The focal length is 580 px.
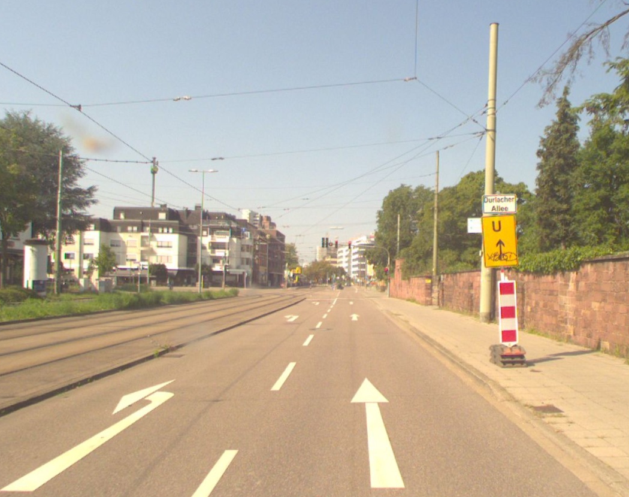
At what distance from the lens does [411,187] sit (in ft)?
244

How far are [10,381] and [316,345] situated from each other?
7028 millimetres

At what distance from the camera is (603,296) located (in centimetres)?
1144

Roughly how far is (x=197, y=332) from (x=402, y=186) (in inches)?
2368

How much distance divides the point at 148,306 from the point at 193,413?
1047 inches

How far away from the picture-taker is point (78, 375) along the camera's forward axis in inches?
370

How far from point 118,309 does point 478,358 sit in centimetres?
2160

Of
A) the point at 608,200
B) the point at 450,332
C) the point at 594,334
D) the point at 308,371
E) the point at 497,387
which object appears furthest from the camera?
the point at 608,200

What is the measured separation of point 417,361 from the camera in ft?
36.1

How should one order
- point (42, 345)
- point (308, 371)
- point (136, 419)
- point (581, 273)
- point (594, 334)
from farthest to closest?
1. point (42, 345)
2. point (581, 273)
3. point (594, 334)
4. point (308, 371)
5. point (136, 419)

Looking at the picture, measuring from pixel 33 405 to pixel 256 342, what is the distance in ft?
26.8

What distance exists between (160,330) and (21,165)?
2642 centimetres

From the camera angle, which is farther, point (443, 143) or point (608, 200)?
point (608, 200)

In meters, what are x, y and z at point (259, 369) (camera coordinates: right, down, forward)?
(-0.94, 2.13, 10.24)

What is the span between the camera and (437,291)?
36833mm

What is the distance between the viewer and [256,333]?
17.9m

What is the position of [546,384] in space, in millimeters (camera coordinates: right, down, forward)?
(3210, 1843, 7725)

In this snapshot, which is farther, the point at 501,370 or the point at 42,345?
the point at 42,345

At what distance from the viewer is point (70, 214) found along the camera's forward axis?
68.0 metres

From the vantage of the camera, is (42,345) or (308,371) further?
(42,345)

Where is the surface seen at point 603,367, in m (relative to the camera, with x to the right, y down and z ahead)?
(4.70, 1.92, 9.04)

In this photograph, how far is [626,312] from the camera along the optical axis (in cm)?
1047

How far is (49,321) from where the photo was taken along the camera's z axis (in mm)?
21122
